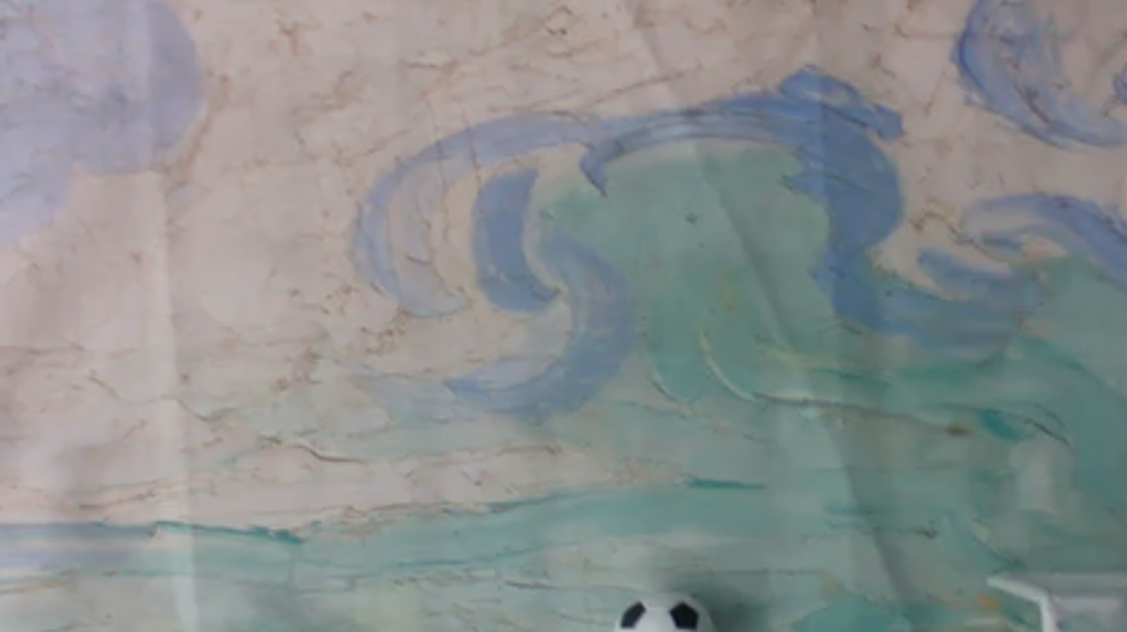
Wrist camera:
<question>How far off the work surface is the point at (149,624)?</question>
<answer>0 millimeters</answer>
